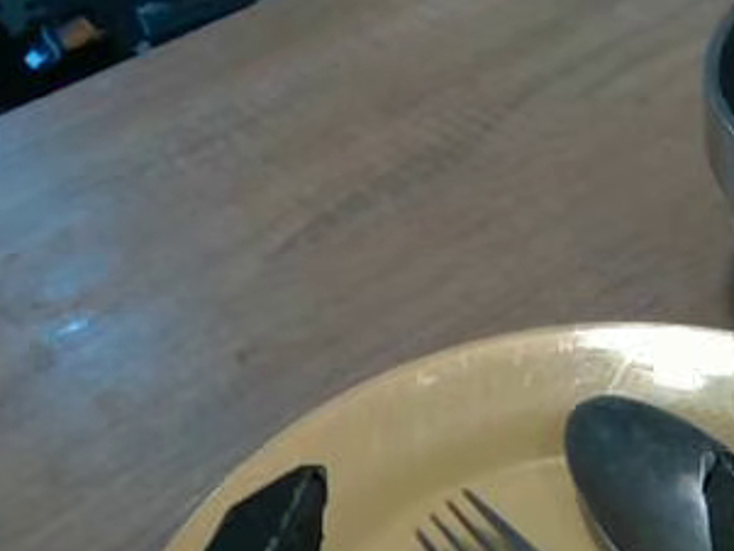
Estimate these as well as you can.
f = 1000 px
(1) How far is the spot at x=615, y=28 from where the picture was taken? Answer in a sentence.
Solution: Along the camera's viewing axis, the spot at x=615, y=28 is 0.438 metres out.
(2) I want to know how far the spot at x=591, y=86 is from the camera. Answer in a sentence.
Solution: The distance from the camera to the spot at x=591, y=86 is 0.399 metres.
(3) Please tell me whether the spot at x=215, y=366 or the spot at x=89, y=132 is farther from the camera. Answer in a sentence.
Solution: Comparing the spot at x=215, y=366 with the spot at x=89, y=132, the object at greater depth is the spot at x=89, y=132.
